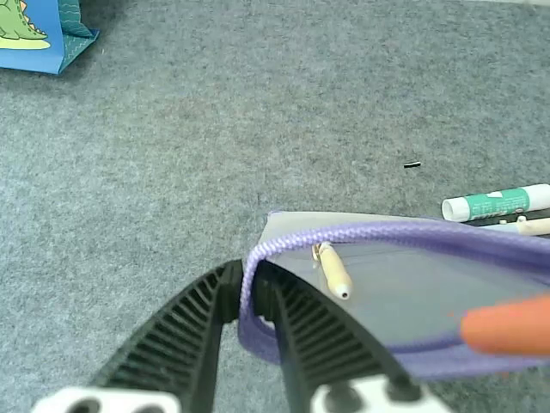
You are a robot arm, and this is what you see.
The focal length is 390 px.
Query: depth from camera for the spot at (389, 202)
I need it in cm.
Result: Looks like 28.3 centimeters.
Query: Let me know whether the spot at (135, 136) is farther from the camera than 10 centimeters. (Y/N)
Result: Y
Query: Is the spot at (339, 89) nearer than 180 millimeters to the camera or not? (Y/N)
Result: N
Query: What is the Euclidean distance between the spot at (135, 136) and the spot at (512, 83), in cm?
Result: My estimate is 29.3 centimeters.
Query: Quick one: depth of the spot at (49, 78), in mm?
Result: Looks like 290 millimeters.
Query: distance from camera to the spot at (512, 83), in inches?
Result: Its depth is about 12.1 inches.
